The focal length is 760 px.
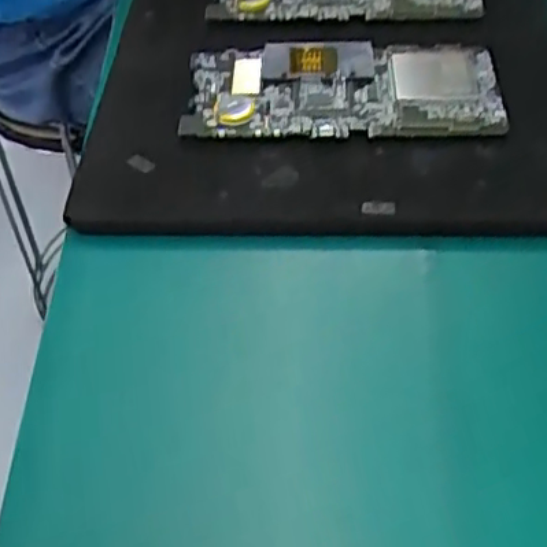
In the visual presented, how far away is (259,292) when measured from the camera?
1.106 ft

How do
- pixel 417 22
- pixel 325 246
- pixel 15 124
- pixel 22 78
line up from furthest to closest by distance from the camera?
pixel 15 124 → pixel 22 78 → pixel 417 22 → pixel 325 246

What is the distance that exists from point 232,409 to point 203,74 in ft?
0.537

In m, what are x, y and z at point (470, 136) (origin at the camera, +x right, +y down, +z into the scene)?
(0.090, -0.062, 0.350)

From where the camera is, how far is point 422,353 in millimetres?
349

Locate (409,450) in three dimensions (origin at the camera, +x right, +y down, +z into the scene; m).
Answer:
(0.063, 0.082, 0.356)

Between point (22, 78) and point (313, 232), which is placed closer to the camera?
point (313, 232)

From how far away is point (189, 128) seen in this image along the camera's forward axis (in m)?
0.356

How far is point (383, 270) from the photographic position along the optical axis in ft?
1.103

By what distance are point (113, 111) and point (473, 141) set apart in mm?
169

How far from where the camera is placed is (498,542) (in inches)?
13.81

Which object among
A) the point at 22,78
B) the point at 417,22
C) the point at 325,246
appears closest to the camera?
the point at 325,246

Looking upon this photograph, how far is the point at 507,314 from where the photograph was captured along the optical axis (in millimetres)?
341

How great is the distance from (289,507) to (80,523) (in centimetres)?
9.8

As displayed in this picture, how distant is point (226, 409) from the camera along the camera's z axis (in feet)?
1.165

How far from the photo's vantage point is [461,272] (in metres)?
0.336

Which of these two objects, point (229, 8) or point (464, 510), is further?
point (229, 8)

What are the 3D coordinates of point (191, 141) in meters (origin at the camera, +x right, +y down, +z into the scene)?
(-0.038, -0.061, 0.355)

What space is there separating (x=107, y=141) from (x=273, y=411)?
0.148 m

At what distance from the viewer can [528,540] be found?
347 millimetres

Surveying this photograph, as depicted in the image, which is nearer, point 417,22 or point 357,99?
point 357,99

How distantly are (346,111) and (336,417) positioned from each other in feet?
0.468

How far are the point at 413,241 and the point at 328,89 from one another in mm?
90
